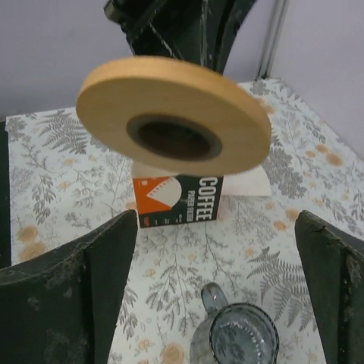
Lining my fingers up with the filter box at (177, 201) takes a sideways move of 61mm to the left.
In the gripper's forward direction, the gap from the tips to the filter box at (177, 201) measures 190mm.
